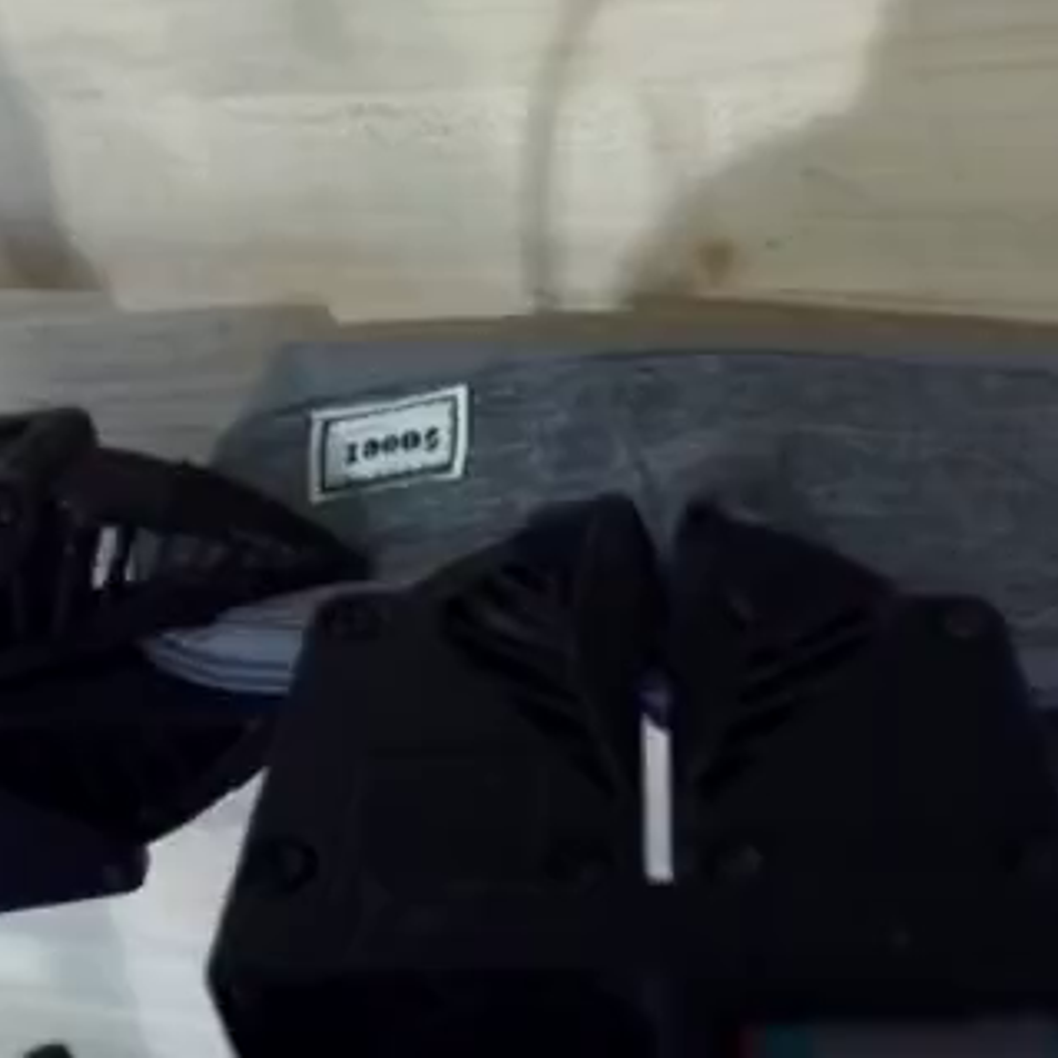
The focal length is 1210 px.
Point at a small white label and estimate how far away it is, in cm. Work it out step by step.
Position in the image: (393, 442)
Opposite edges: (310, 454), (470, 429)
Size in pixels = sqrt((470 - 310)^2 + (454 - 429)^2) = 162 px
Actual size ≈ 3.5 cm
Depth = focal length * actual size / size in pixels = 1210 * 3.5 / 162 = 26.1 cm
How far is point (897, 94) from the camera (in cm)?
25.7
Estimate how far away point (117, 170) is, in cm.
29.3
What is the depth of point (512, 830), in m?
0.115
